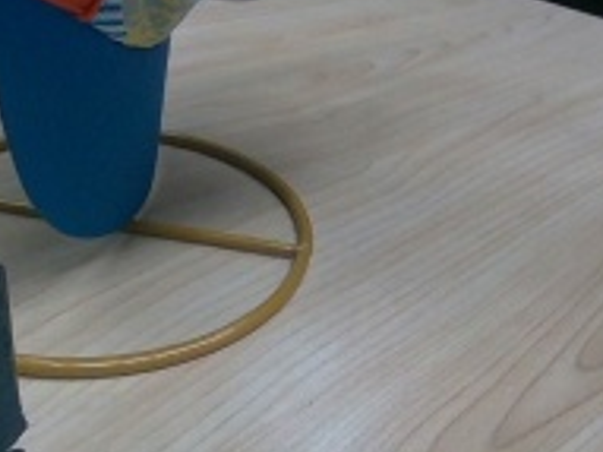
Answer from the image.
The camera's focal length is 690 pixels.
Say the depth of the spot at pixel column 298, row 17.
Roughly 520 mm
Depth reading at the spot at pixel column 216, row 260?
Roughly 244 mm
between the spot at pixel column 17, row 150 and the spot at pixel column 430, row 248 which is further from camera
The spot at pixel column 430, row 248
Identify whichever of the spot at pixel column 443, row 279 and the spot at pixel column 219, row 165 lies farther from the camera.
The spot at pixel column 219, row 165
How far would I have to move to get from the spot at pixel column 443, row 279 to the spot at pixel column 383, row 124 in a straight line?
Roughly 137 mm
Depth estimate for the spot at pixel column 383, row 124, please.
Roughly 367 mm
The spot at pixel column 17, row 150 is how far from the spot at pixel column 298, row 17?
Roughly 342 mm
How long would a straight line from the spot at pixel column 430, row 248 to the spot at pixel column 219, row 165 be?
Roughly 100 mm
